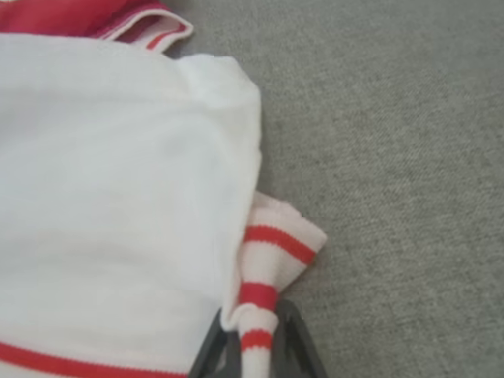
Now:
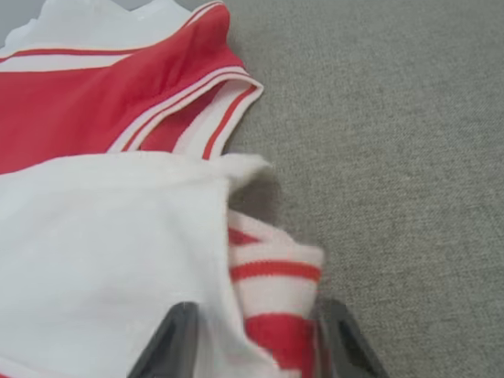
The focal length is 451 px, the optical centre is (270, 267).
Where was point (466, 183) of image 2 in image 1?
[397, 279]
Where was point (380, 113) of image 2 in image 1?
[277, 160]
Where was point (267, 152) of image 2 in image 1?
hidden
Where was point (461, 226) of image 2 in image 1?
[391, 356]
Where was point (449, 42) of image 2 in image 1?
[369, 51]
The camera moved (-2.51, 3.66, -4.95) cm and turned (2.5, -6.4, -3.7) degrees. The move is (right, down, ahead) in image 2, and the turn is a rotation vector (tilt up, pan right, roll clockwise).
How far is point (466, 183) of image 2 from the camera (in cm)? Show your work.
Match in image 1: (397, 279)
Lens distortion: small
With the camera's turn undone = (397, 279) rotated by (-2.5, 6.4, 3.7) degrees = (452, 310)
Parallax in y = 310 - 183 = 127 px
Pixels from centre = 310 - 267 = 43 px
Depth = (focal length * move down - pixels from centre * move ahead) / parallax = (451 * 3.66 - 43 * (-4.95)) / 127 = (1650.66 - (-212.85)) / 127 = 1863.51 / 127 = 14.7 cm
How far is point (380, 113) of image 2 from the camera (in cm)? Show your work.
Match in image 1: (277, 160)
Lens distortion: small
With the camera's turn undone = (277, 160) rotated by (-2.5, 6.4, 3.7) degrees = (334, 182)
Parallax in y = 182 - 113 = 69 px
Pixels from centre = 182 - 267 = -85 px
Depth = (focal length * move down - pixels from centre * move ahead) / parallax = (451 * 3.66 - (-85) * (-4.95)) / 69 = (1650.66 - 420.75) / 69 = 1229.91 / 69 = 17.8 cm
